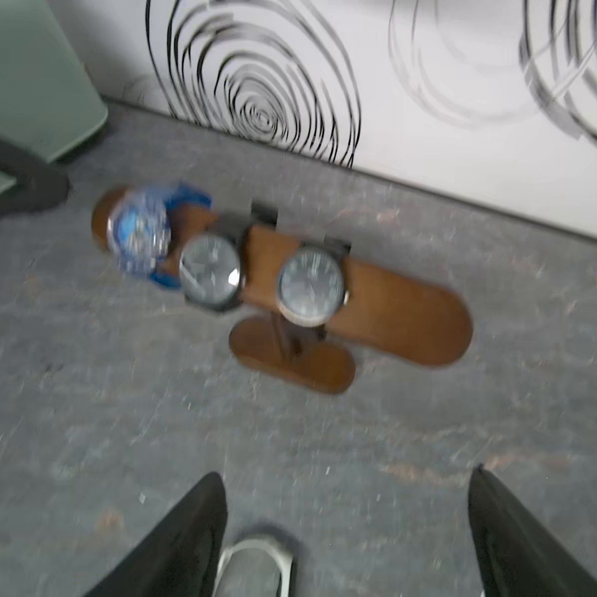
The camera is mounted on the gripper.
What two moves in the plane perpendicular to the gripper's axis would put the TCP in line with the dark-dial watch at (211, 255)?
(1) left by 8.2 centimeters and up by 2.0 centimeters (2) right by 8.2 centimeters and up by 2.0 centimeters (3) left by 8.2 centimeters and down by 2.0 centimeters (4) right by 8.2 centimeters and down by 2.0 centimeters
(1)
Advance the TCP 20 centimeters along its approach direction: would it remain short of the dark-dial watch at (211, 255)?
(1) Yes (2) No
(2)
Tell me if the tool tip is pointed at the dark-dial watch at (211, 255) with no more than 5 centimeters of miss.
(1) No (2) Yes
(1)
